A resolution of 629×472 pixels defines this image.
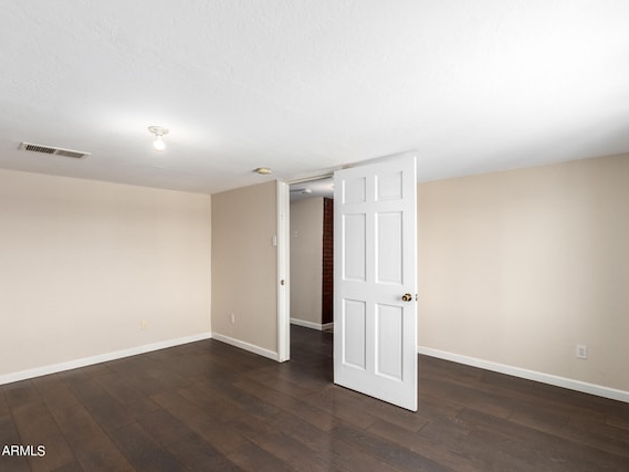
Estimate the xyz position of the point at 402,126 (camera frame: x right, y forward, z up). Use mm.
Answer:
(624, 2287, 770)

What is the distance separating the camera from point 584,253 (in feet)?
10.00

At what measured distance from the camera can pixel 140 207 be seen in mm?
4496

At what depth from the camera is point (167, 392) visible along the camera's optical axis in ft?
10.5

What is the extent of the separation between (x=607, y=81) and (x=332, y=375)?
10.8ft

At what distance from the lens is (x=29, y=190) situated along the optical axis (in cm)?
365

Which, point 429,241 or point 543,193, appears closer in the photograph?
point 543,193

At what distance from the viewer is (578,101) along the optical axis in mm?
1842

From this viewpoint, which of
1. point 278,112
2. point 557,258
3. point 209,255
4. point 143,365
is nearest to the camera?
point 278,112

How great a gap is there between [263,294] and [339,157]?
213 cm

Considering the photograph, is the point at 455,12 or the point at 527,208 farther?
the point at 527,208

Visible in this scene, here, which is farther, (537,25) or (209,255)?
(209,255)

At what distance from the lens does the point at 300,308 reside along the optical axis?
5925 mm

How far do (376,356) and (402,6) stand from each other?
2717 mm

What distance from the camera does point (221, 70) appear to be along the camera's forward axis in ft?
5.12

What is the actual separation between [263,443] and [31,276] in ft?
10.6

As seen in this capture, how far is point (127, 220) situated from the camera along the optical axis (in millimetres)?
4377

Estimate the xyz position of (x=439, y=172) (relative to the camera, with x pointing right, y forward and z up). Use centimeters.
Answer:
(142, 369, 72)

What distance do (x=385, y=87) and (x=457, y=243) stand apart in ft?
8.93

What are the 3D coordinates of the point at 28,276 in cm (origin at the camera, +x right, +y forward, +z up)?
(-312, 364, -45)

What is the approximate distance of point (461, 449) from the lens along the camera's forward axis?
223 centimetres

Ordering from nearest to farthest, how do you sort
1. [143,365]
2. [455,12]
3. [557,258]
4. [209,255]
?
[455,12] → [557,258] → [143,365] → [209,255]

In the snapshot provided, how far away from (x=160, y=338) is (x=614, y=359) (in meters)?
5.16
